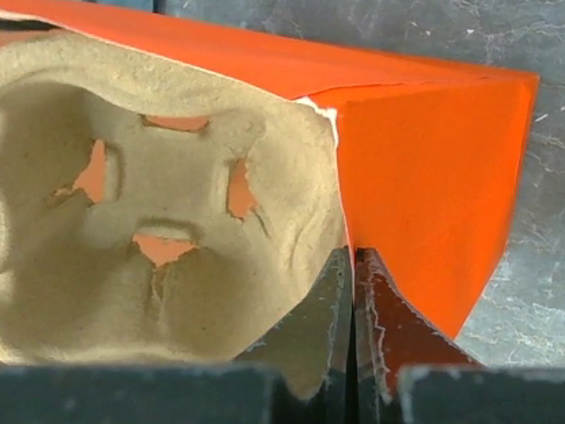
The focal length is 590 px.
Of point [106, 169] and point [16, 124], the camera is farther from point [106, 169].
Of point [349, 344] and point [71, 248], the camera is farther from point [71, 248].
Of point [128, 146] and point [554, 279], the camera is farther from point [554, 279].
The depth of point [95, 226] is 0.189m.
